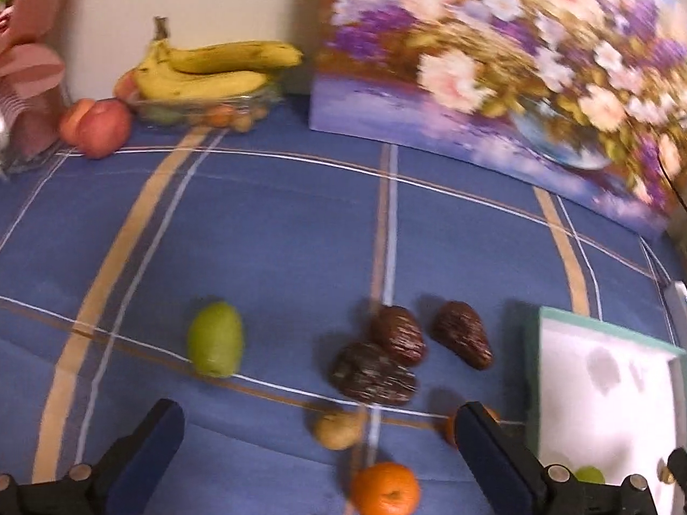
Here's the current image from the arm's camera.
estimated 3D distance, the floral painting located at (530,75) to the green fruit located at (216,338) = 410 millimeters
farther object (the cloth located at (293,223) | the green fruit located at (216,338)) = The cloth
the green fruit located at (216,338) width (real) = 36 millimeters
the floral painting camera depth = 241 millimeters
